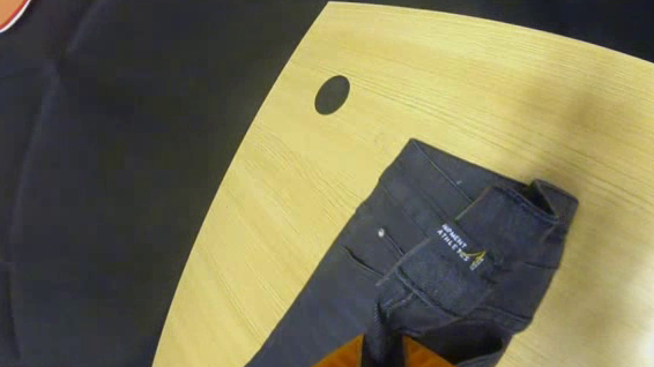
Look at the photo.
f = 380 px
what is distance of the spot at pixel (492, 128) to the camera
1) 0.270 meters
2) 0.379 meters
1) 0.270 meters
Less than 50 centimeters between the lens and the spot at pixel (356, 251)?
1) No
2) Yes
2) Yes
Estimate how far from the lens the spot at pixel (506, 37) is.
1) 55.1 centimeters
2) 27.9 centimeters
2) 27.9 centimeters
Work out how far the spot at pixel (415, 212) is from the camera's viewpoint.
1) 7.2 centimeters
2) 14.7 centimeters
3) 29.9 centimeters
3) 29.9 centimeters
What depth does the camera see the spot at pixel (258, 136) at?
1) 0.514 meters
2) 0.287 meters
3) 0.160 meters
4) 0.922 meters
1) 0.514 meters
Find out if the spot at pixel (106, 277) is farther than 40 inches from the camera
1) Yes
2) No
2) No
